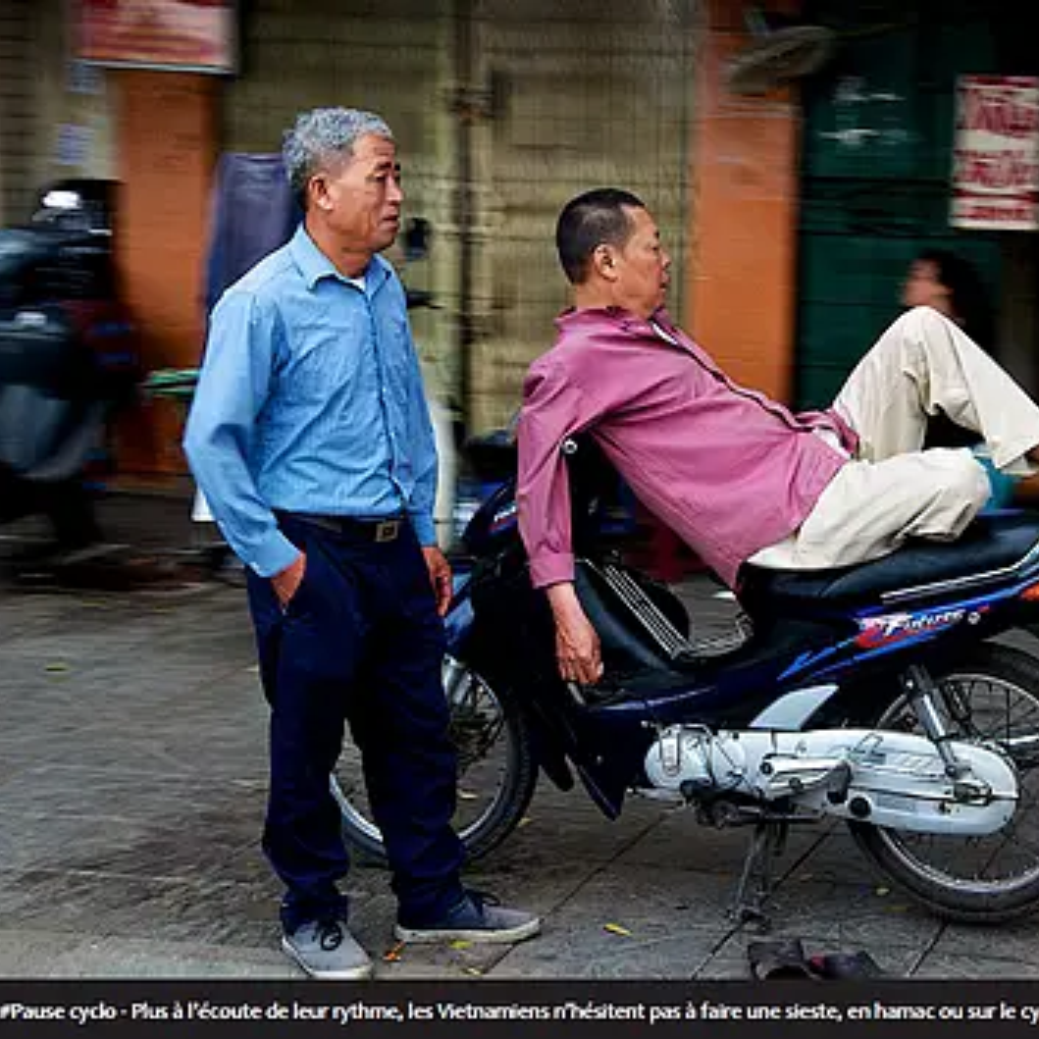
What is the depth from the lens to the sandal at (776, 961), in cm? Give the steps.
Edge pixels: (746, 958), (808, 957)
Physical size across the line of sight ≈ 13.5 cm
Size in the image = √((808 − 746)² + (958 − 957)²) = 62 px
Focal length ≈ 2050 px
Distance from the camera = focal length × physical size ÷ size in the image = 2050 × 13.5 ÷ 62 = 446.4 cm
